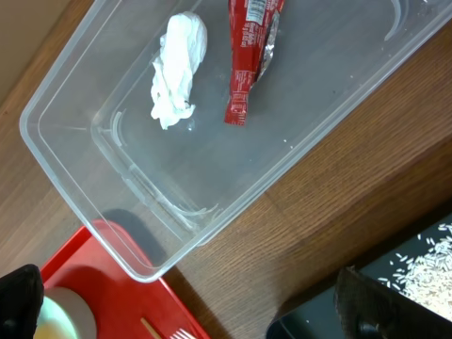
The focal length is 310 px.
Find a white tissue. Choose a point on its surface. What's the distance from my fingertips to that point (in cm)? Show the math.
Where the fingertips would meet: at (187, 280), depth ≈ 9.5 cm
White tissue: at (184, 41), depth ≈ 27.3 cm
Forward = object depth - fingertip depth = 27.3 - 9.5 = 17.8 cm
Right of the fingertips ≈ -0.3 cm
Down from the fingertips ≈ -14.9 cm
Straight-line distance = √(forward² + right² + down²) = √(17.8² + (-0.3)² + (-14.9)²) = 23.2 cm
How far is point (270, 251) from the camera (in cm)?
30.2
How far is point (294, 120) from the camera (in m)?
0.281
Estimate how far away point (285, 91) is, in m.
0.282
